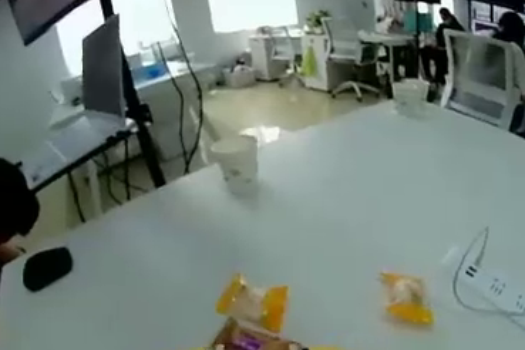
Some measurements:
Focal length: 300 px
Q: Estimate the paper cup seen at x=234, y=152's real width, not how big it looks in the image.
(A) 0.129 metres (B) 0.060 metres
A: B
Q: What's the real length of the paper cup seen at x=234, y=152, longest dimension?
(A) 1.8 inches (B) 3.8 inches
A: B
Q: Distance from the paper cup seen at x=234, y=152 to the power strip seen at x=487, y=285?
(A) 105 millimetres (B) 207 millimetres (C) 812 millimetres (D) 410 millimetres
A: D
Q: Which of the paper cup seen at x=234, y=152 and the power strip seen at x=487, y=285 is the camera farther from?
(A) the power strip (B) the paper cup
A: B
